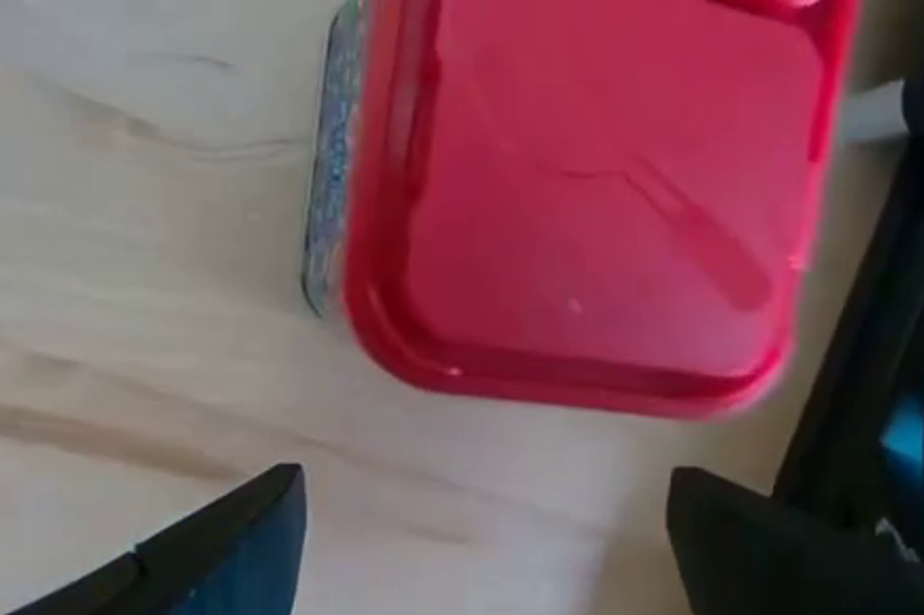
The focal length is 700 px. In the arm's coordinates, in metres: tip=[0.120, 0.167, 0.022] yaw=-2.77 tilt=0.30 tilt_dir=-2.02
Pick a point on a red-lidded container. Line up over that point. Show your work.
Red-lidded container: pixel (571, 160)
Spot straight below the gripper: (438, 437)
Offset right in the image: about -0.008 m, ignoring height (the point only appears right of the landing spot because of the viewpoint)
Offset up in the image: about 0.045 m
Image right, in the arm's axes = (cos(yaw), sin(yaw)) = (cos(-2.77), sin(-2.77)) = (-0.932, -0.363)
Image up, in the arm's axes = (-sin(yaw), cos(yaw)) = (0.363, -0.932)
Move = offset right * image right + offset up * image up = -0.008 * (-0.932, -0.363) + 0.045 * (0.363, -0.932) = (0.024, -0.039) m
Target = tip + move = (0.120, 0.167) + (0.024, -0.039) = (0.144, 0.128) m
Distance to move = sqrt(0.024^2 + (-0.039)^2) = 0.046 m
Lined up before moving (within 0.02 m)? 0.046 >= 0.02, so no
